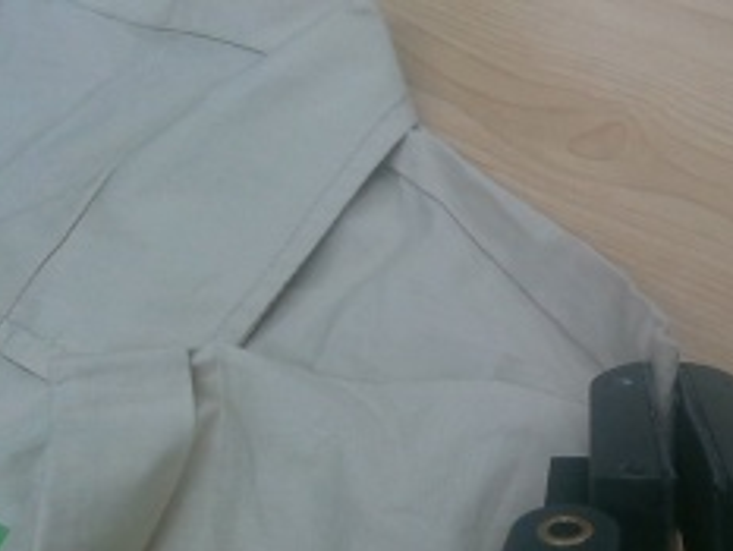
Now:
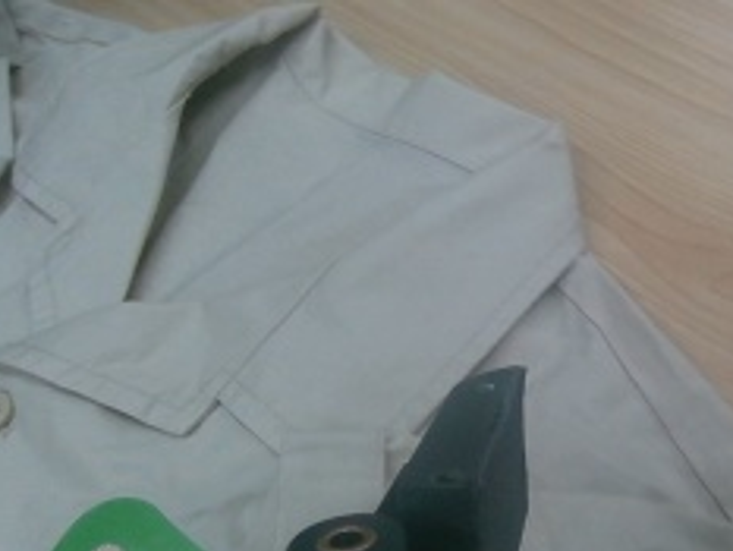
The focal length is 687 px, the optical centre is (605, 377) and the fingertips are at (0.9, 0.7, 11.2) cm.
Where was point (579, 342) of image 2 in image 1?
[420, 220]
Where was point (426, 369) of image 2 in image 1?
[245, 275]
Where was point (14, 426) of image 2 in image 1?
out of view
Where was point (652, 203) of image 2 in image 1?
[492, 69]
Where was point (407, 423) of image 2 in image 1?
[229, 337]
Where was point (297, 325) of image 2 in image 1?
[77, 247]
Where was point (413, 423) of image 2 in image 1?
[237, 336]
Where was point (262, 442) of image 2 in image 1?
[50, 383]
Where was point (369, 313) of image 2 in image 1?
[164, 220]
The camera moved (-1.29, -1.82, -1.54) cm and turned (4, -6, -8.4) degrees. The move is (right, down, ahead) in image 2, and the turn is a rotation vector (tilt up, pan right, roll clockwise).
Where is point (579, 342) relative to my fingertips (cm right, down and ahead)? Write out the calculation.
In image 1: (420, 220)
Lens distortion: small
With the camera's turn undone = (420, 220) rotated by (-4, 6, 8.4) degrees = (518, 253)
Shift in y = 253 - 342 = -89 px
Pixels from centre = 253 - 377 = -124 px
Depth = (focal length · move down - pixels from centre · move ahead) / shift = (687 · (-1.82) - (-124) · (-1.54)) / (-89) = (-1250.34 - 190.96) / (-89) = -1441.3 / (-89) = 16.2 cm
Right of the camera = (x - centre x) · depth / focal length = (579 - 605) · 16.2 / 687 = -0.6 cm
Down from the camera = (y - centre y) · depth / focal length = (342 - 377) · 16.2 / 687 = -0.8 cm
Offset = (right, down, depth) - fingertips = (-0.6, -0.8, 16.2) - (0.9, 0.7, 11.2) = (-1.5, -1.5, 5.0) cm
Would closing now pinch that exact spot? no
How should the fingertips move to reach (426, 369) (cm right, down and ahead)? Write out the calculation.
In image 1: (245, 275)
Lens distortion: small
With the camera's turn undone = (245, 275) rotated by (-4, 6, 8.4) degrees = (349, 284)
Shift in y = 284 - 369 = -85 px
Pixels from centre = 284 - 377 = -93 px
Depth = (focal length · move down - pixels from centre · move ahead) / shift = (687 · (-1.82) - (-93) · (-1.54)) / (-85) = (-1250.34 - 143.22) / (-85) = -1393.56 / (-85) = 16.4 cm
Right of the camera = (x - centre x) · depth / focal length = (426 - 605) · 16.4 / 687 = -4.3 cm
Down from the camera = (y - centre y) · depth / focal length = (369 - 377) · 16.4 / 687 = -0.2 cm
Offset = (right, down, depth) - fingertips = (-4.3, -0.2, 16.4) - (0.9, 0.7, 11.2) = (-5.2, -0.9, 5.2) cm
Would closing now pinch that exact spot? no
